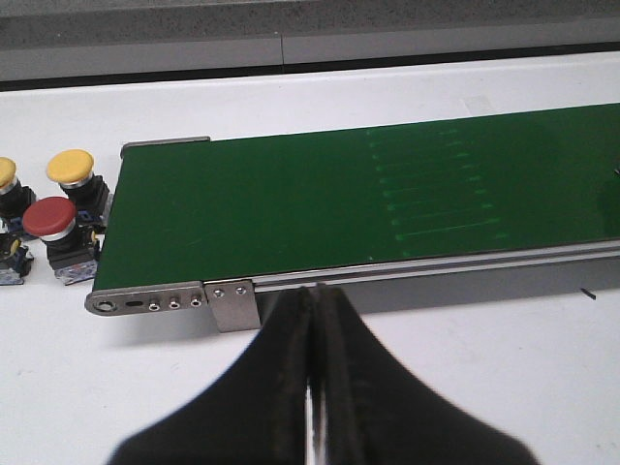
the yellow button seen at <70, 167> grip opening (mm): 36
